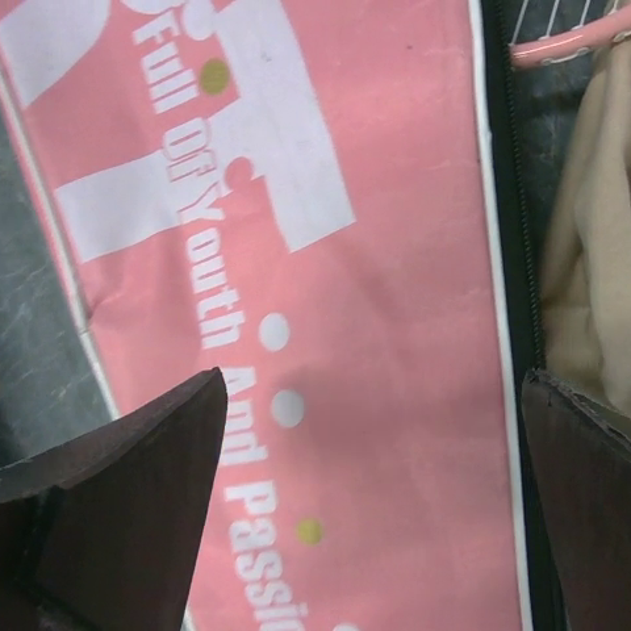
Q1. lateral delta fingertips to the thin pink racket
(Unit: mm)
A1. right: 51

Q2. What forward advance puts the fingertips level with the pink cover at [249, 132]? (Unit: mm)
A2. 78

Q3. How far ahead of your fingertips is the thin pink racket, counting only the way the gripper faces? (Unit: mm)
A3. 76

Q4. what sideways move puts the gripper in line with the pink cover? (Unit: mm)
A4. left: 40

